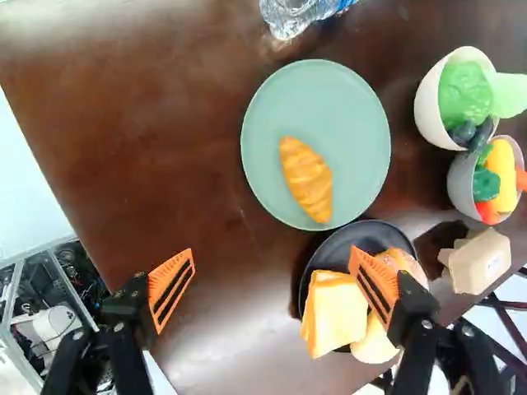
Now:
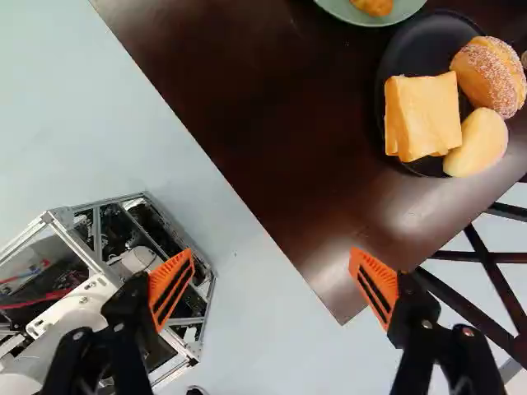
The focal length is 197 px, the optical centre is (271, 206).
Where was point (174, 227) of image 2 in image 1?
hidden
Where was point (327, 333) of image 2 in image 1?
out of view
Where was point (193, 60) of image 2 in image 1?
[135, 233]
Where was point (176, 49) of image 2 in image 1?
[120, 222]
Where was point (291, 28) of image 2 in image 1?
[239, 217]
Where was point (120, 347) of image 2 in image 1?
on the gripper
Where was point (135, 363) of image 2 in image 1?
on the gripper
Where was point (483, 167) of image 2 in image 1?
[377, 360]
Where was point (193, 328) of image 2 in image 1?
out of view
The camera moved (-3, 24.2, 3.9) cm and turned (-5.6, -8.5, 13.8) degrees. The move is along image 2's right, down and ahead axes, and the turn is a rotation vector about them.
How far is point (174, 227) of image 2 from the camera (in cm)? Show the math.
Match in image 1: hidden, so can't triangulate
Depth by eye: about 97.9 cm
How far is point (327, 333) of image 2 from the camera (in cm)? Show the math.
Match in image 1: out of view, so can't triangulate
Depth by eye: about 125.2 cm
